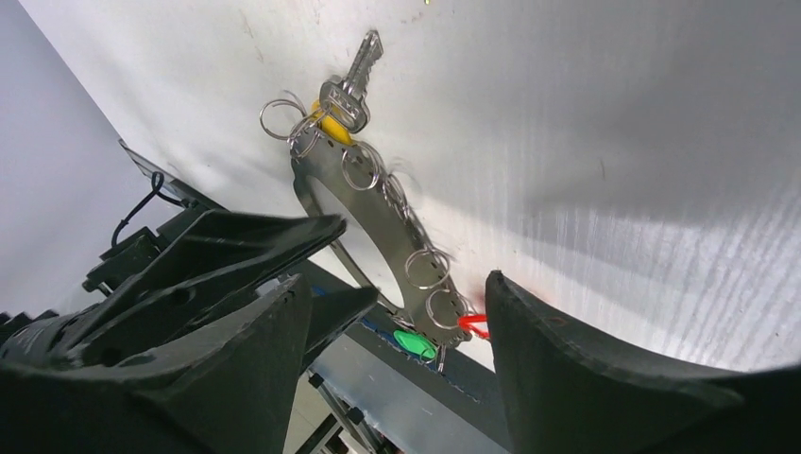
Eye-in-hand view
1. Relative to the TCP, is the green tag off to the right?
Yes
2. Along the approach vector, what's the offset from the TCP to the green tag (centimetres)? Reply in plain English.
4.9 centimeters forward.
